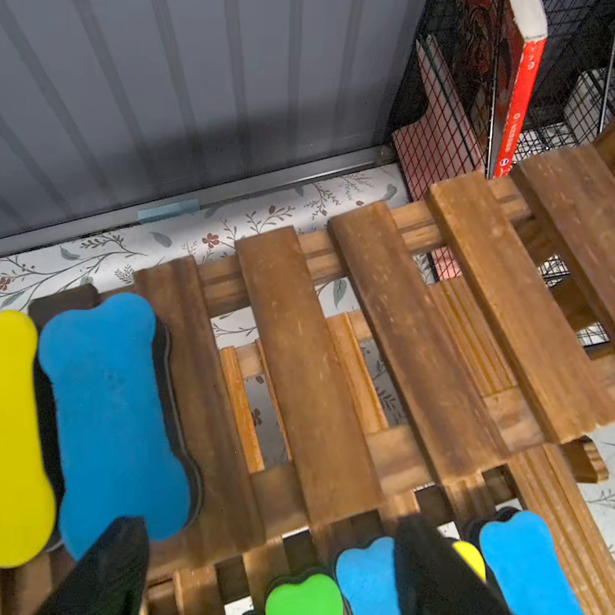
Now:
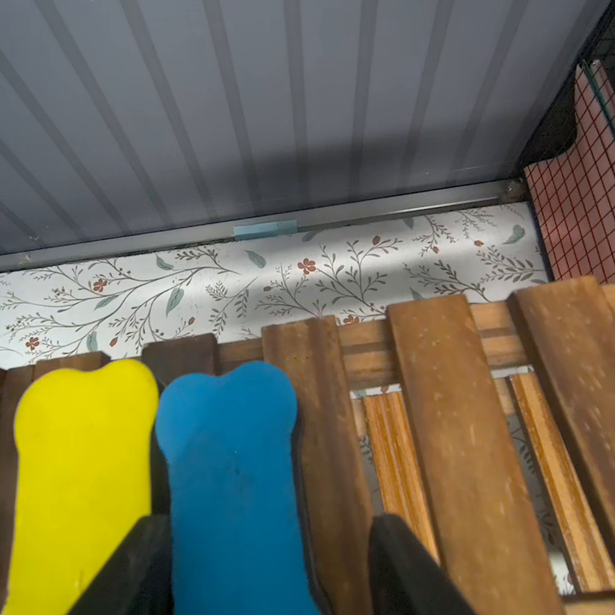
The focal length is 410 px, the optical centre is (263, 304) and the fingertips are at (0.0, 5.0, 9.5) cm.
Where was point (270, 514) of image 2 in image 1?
[138, 403]
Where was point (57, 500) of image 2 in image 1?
out of view
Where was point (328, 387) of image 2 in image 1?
[190, 310]
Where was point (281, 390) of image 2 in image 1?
[141, 310]
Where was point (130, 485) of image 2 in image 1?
[20, 409]
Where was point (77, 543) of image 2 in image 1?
out of view
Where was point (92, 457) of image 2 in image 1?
out of view
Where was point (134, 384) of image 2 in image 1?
[16, 329]
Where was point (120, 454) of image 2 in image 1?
[8, 387]
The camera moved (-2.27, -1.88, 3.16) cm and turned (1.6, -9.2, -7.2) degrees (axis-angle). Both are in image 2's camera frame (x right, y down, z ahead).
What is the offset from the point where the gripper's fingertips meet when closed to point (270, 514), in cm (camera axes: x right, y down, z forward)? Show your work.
Match in image 1: (138, 403)
Lens distortion: small
With the camera's turn undone = (138, 403) rotated by (-1.6, 9.2, 7.2) degrees = (195, 399)
Shift in y = 399 - 514 = -115 px
Pixels from centre = 399 - 304 = 95 px
Depth = (focal length * move down - pixels from centre * move ahead) / shift = (410 * (-1.88) - 95 * 3.16) / (-115) = (-770.8 - 300.2) / (-115) = -1071 / (-115) = 9.3 cm
Right of the camera ~ 0.1 cm
Down from the camera ~ 4.5 cm
Offset = (right, down, depth) - fingertips = (0.1, 4.5, 9.3) - (0.0, 5.0, 9.5) = (0.1, -0.5, -0.2) cm
Would the fingertips close on that exact spot? yes
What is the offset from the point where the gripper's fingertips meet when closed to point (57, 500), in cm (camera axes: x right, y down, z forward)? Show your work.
Match in image 1: out of view, so can't triangulate
Depth by eye ~ 10.3 cm
Right of the camera ~ -5.2 cm
Down from the camera ~ 4.6 cm
Offset = (right, down, depth) - fingertips = (-5.2, 4.6, 10.3) - (0.0, 5.0, 9.5) = (-5.2, -0.4, 0.8) cm
Would the fingertips close on that exact spot? no
